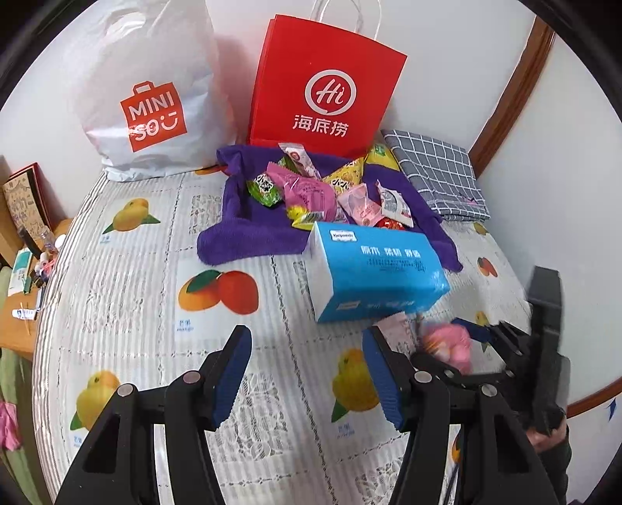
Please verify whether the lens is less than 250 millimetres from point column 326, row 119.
no
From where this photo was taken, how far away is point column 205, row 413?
61 millimetres
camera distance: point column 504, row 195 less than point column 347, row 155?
no
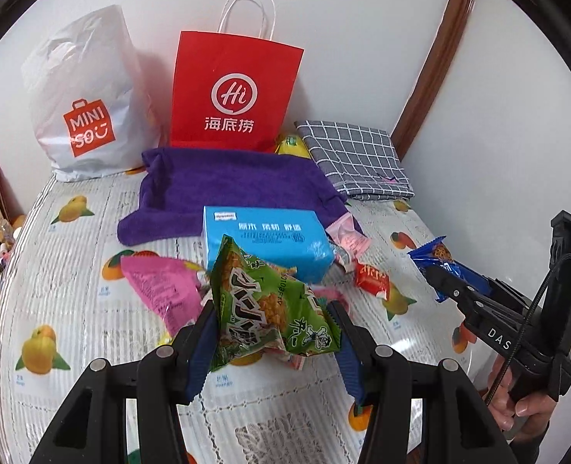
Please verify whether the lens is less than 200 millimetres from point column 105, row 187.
no
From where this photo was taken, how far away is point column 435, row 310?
346 millimetres
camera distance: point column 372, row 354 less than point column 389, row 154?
yes
